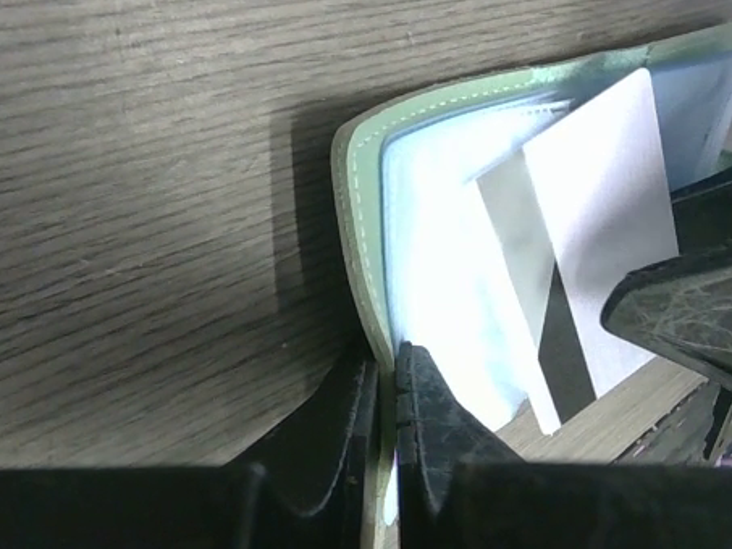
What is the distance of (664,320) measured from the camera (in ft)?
0.521

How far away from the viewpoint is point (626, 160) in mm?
164

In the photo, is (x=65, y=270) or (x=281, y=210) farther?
(x=281, y=210)

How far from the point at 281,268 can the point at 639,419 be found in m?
0.246

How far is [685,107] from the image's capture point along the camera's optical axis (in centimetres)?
19.0

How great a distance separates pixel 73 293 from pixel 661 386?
28.4 cm

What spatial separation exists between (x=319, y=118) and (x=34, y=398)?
62mm

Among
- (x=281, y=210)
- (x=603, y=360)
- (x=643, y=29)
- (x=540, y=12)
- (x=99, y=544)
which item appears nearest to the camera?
(x=99, y=544)

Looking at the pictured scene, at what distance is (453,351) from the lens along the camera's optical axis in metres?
0.159

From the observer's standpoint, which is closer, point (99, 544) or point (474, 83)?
point (99, 544)

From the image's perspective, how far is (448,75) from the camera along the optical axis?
13.3 cm

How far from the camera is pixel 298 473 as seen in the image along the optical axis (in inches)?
3.11

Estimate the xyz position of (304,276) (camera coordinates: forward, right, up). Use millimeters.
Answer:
(132, -11, 0)

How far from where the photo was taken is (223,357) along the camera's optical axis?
12.8cm

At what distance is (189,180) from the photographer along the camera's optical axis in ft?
0.350

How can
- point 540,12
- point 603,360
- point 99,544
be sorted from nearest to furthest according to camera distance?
point 99,544 < point 540,12 < point 603,360

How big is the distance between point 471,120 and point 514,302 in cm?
4.9

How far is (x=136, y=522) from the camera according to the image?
0.108 feet

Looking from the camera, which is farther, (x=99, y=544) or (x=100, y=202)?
(x=100, y=202)

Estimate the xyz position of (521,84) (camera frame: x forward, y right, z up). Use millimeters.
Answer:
(144, 33, 40)

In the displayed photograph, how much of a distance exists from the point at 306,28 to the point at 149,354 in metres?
0.058

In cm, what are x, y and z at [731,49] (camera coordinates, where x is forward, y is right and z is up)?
(20.2, 10.9, 6.7)

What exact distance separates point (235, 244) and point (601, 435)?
0.225 metres
